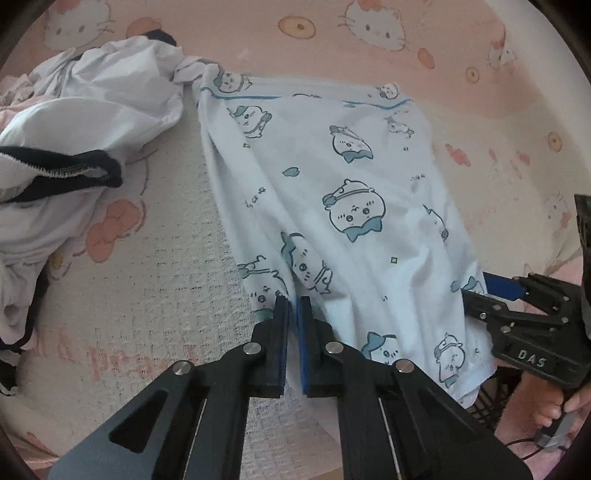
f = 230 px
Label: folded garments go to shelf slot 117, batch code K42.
Along the viewing direction, how far away is the spot at <172, 252> in meters? Number only. -> 0.137
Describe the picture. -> A black gripper reaches toward a pale garment printed with cartoon characters, lying on a pink and cream patterned sheet beside a crumpled pile of white and black clothing, with another gripper device and a hand at the right.
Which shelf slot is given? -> The shelf slot is 117.
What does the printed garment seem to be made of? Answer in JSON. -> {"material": "fabric"}
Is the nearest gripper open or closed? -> Slightly open
What's the z-distance of the spot at <214, 250> from the camera in meters? Number only. -> 0.144
Need depth of the spot near <147, 280> from the camera. (in meters) Number only. -> 0.127
